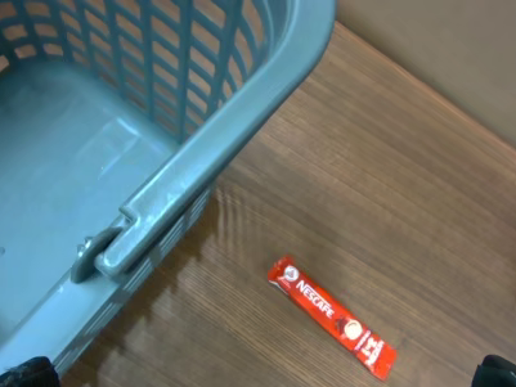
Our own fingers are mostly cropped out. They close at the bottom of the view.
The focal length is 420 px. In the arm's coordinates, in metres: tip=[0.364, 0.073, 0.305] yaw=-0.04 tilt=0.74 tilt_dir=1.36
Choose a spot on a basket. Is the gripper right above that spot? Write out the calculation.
Basket: at (57, 111)
Where the gripper would land: (214, 356)
Error right in the picture ≈ -0.168 m
Error up in the picture ≈ 0.233 m
Picture right, in the arm's axes = (cos(yaw), sin(yaw)) = (cos(-0.04), sin(-0.04)) = (0.999, -0.040)
Picture up, in the arm's axes = (-sin(yaw), cos(yaw)) = (0.040, 0.999)
Move = error right * picture right + error up * picture up = -0.168 * (0.999, -0.040) + 0.233 * (0.040, 0.999) = (-0.159, 0.239) m
New position = tip + move = (0.364, 0.073) + (-0.159, 0.239) = (0.205, 0.312) m
Distance to move = sqrt((-0.159)^2 + 0.239^2) = 0.287 m
Lined up (within 0.02 m)? 0.287 >= 0.02, so no
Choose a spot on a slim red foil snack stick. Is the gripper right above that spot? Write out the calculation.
Slim red foil snack stick: at (375, 352)
Where the gripper would land: (214, 356)
Error right in the picture ≈ 0.161 m
Error up in the picture ≈ 0.004 m
Picture right, in the arm's axes = (cos(yaw), sin(yaw)) = (cos(-0.04), sin(-0.04)) = (0.999, -0.040)
Picture up, in the arm's axes = (-sin(yaw), cos(yaw)) = (0.040, 0.999)
Move = error right * picture right + error up * picture up = 0.161 * (0.999, -0.040) + 0.004 * (0.040, 0.999) = (0.161, -0.002) m
New position = tip + move = (0.364, 0.073) + (0.161, -0.002) = (0.525, 0.071) m
Distance to move = sqrt(0.161^2 + (-0.002)^2) = 0.161 m
Lined up (within 0.02 m)? 0.161 >= 0.02, so no
